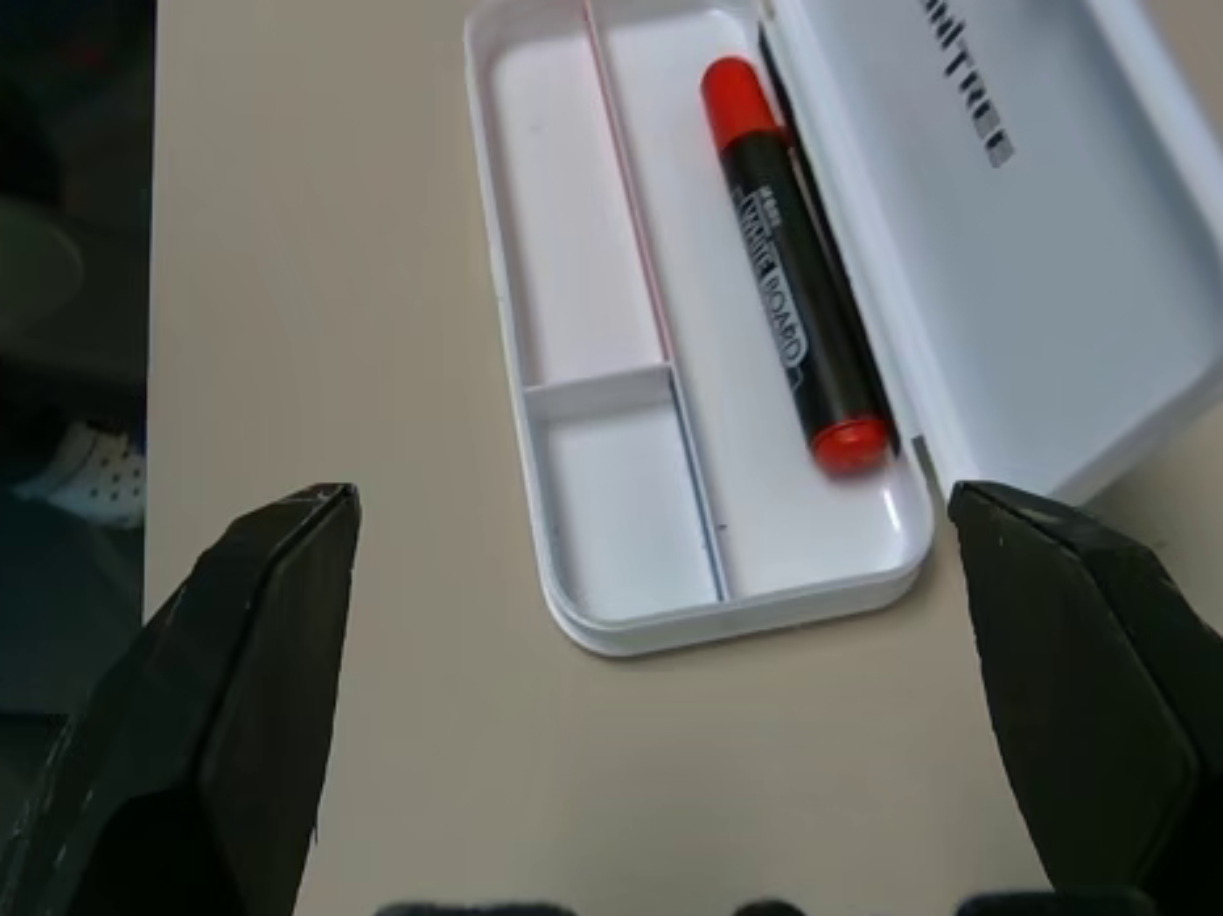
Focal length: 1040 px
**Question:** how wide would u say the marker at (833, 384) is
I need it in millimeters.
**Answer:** approx. 18 mm

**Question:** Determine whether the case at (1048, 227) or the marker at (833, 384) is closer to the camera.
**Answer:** the case

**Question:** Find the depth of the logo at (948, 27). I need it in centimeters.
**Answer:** approx. 21.5 cm

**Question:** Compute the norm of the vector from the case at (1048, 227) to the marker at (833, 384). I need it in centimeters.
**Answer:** approx. 5.6 cm

